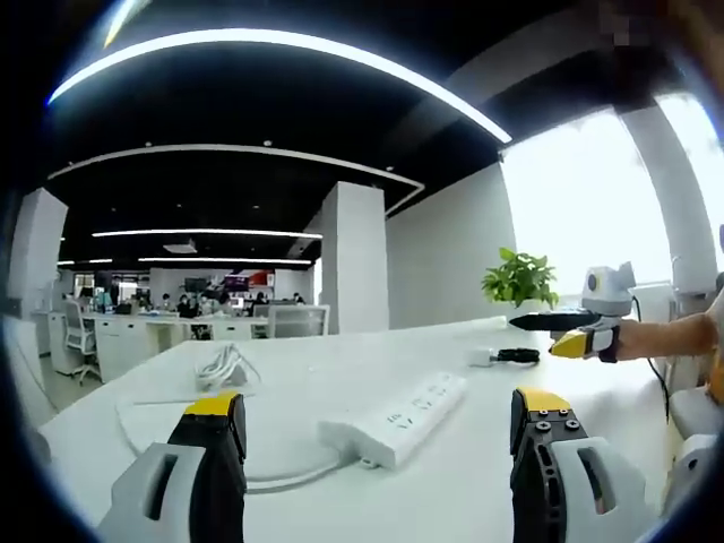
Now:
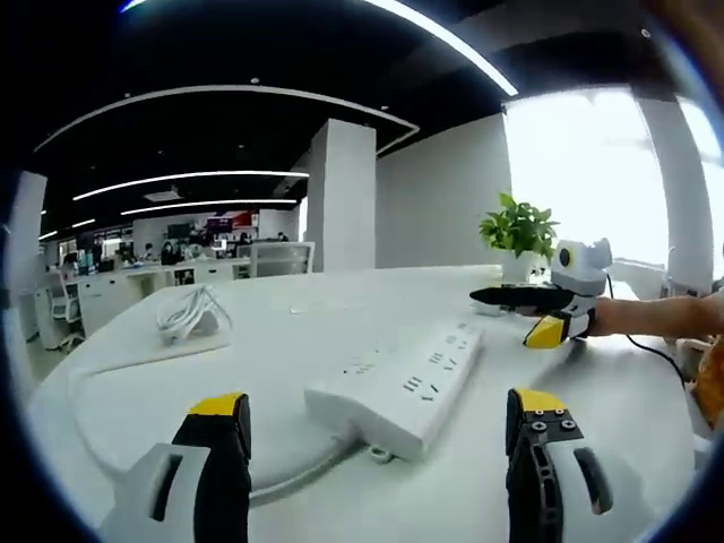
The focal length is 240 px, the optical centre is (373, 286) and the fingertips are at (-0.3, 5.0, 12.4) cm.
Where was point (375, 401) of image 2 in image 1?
[368, 427]
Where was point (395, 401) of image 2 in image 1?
[379, 426]
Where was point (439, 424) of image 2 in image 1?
[412, 446]
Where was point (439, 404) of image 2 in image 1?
[413, 431]
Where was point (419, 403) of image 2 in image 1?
[397, 429]
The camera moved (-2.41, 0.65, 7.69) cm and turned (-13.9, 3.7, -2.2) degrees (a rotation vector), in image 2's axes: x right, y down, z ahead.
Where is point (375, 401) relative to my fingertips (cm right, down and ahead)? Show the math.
Same point in image 1: (368, 427)
Lens distortion: too large to triangulate
Estimated depth ≈ 12.9 cm
Right of the camera ≈ 0.1 cm
Down from the camera ≈ 6.7 cm
Offset = (right, down, depth) − fingertips = (0.1, 6.7, 12.9) − (-0.3, 5.0, 12.4) = (0.4, 1.7, 0.5) cm
Between the fingers? maybe
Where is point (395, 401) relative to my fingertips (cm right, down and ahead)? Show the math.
Same point in image 1: (379, 426)
Lens distortion: too large to triangulate
Estimated depth ≈ 13.2 cm
Right of the camera ≈ 1.3 cm
Down from the camera ≈ 6.9 cm
Offset = (right, down, depth) − fingertips = (1.3, 6.9, 13.2) − (-0.3, 5.0, 12.4) = (1.6, 1.9, 0.8) cm
Between the fingers? no
